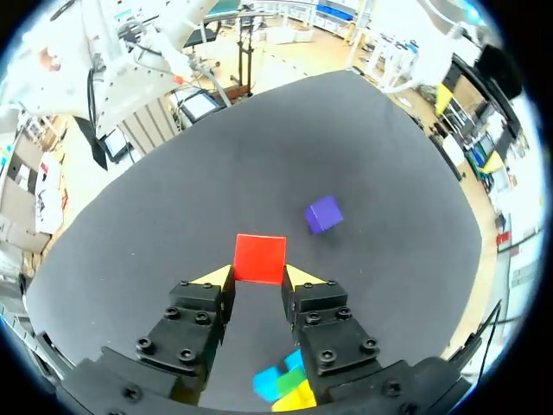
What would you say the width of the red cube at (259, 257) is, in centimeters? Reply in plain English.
Side to side, the width of the red cube at (259, 257) is about 3.3 cm.

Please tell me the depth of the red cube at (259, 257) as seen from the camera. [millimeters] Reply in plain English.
Looking through the camera, the red cube at (259, 257) is about 114 mm away.

